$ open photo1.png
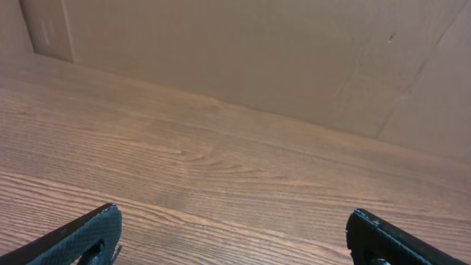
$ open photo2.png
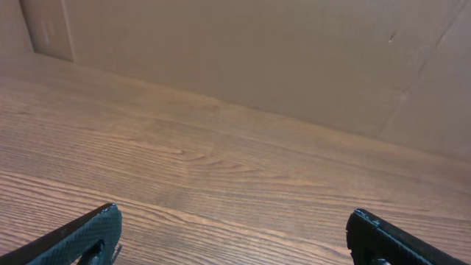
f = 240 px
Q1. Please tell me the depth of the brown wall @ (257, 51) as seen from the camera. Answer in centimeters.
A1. 54.4

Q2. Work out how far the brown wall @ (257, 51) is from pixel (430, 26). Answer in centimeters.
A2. 35.6

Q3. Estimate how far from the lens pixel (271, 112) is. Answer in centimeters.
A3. 61.9

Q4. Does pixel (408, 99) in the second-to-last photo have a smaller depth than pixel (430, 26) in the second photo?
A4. no

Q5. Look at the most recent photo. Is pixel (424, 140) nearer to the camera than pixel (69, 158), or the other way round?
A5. pixel (69, 158)

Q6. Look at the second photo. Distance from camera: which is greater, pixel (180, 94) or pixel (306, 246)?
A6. pixel (180, 94)

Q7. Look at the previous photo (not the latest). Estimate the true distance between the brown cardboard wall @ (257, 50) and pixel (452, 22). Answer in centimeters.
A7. 39.8

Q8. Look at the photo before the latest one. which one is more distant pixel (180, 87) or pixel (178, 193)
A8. pixel (180, 87)

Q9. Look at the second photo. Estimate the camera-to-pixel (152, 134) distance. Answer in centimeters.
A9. 41.9

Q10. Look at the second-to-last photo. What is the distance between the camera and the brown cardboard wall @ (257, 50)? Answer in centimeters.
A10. 54.3

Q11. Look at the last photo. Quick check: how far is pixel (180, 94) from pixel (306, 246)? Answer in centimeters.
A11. 43.9

